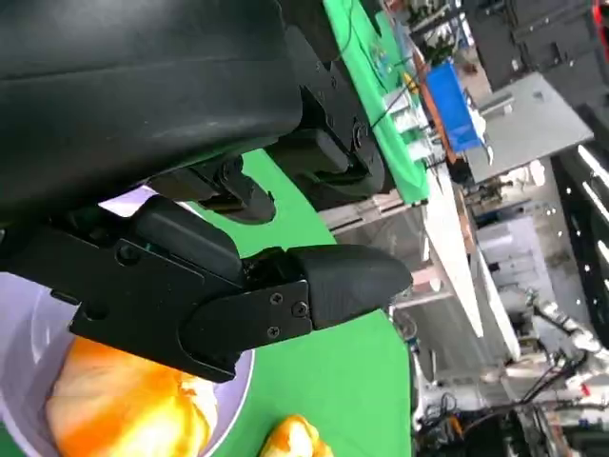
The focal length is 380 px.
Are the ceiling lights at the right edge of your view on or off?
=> They are on
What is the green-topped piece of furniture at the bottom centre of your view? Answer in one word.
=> Table
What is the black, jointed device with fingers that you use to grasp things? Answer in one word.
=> Gripper
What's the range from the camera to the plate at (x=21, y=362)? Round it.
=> 0.20 m.
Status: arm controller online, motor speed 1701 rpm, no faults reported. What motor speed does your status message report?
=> 1701 rpm
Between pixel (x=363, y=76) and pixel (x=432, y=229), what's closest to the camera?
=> Pixel (x=363, y=76).
